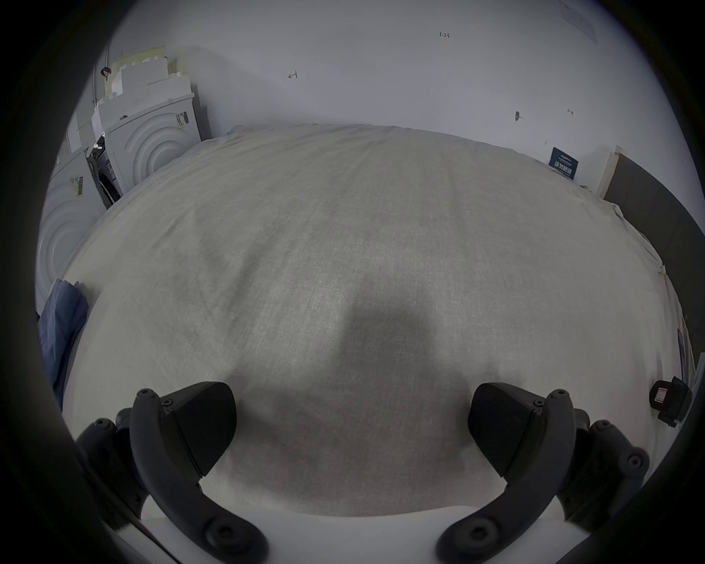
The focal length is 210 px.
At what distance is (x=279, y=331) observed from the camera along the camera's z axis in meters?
0.101

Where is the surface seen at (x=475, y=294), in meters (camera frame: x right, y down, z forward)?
(0.076, 0.007, 0.115)

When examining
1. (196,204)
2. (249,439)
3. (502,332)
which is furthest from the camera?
(196,204)

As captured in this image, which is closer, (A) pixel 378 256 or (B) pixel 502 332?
(B) pixel 502 332

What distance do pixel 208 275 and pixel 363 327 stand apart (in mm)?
113

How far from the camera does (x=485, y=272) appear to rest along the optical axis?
0.127 m

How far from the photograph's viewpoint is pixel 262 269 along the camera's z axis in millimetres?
127

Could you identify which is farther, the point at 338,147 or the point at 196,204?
the point at 338,147

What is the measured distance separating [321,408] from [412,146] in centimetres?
44.4

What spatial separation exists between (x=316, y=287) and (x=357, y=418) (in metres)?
0.073

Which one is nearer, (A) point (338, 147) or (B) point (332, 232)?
(B) point (332, 232)

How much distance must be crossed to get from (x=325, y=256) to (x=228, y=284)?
0.067 meters

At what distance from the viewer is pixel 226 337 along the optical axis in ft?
0.316

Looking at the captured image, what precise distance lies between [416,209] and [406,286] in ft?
0.302

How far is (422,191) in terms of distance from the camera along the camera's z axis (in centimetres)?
19.9

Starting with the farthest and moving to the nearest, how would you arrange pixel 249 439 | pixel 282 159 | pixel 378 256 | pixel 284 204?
1. pixel 282 159
2. pixel 284 204
3. pixel 378 256
4. pixel 249 439

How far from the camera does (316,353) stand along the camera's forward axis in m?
0.094

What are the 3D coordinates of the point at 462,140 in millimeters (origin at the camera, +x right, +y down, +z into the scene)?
(366, -477, 526)

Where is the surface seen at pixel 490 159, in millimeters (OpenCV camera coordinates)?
(323, -290, 363)

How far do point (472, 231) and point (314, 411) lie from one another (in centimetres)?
17.3

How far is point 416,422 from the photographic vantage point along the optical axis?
2.89 inches

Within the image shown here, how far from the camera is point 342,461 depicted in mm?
63

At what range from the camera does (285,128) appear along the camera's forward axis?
2.062 ft
